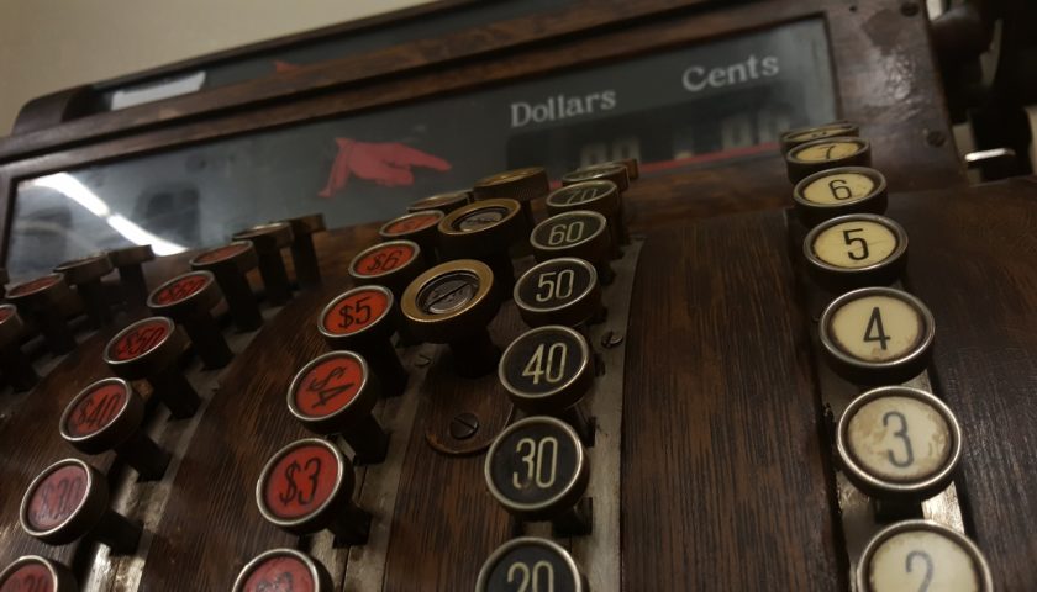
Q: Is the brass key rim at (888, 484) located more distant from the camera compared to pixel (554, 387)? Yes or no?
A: No
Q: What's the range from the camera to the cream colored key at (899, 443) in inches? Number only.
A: 6.5
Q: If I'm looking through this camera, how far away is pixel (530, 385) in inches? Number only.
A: 7.4
